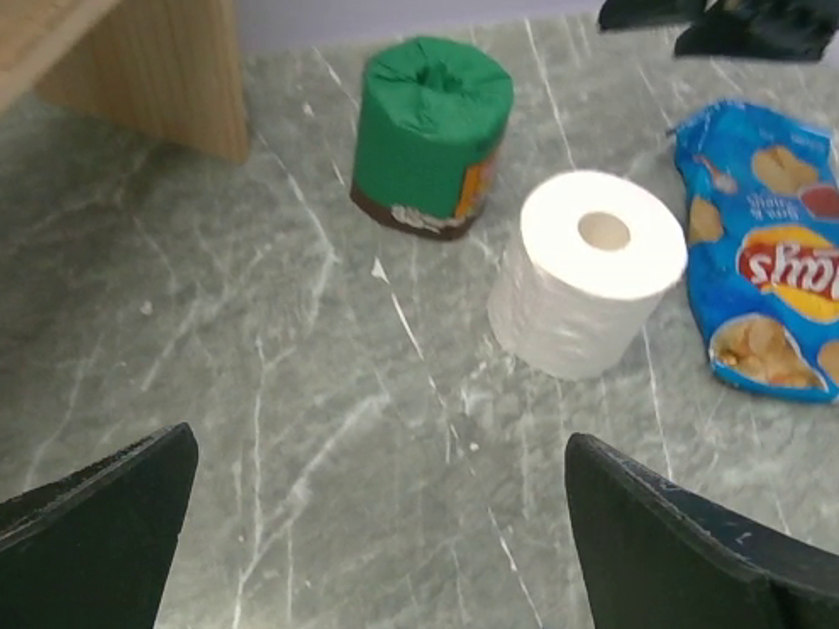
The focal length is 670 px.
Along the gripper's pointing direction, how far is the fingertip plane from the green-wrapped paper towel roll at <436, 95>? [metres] 0.370 m
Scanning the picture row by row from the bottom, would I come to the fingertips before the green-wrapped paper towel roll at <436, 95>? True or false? true
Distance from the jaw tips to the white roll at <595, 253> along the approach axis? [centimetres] 24.7 cm
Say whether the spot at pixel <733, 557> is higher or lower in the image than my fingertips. lower
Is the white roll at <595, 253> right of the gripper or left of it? right
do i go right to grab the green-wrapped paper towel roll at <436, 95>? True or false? true
